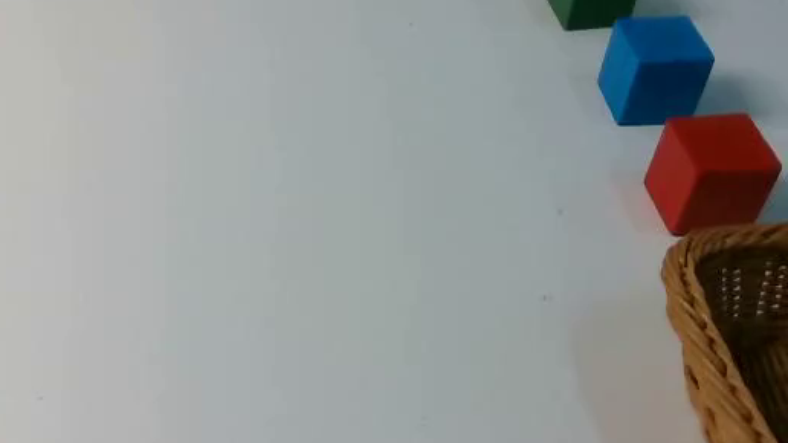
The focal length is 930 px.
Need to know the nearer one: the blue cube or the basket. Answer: basket
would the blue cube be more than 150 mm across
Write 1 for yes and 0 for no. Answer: 0
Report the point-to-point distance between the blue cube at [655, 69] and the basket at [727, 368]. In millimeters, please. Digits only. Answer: 250
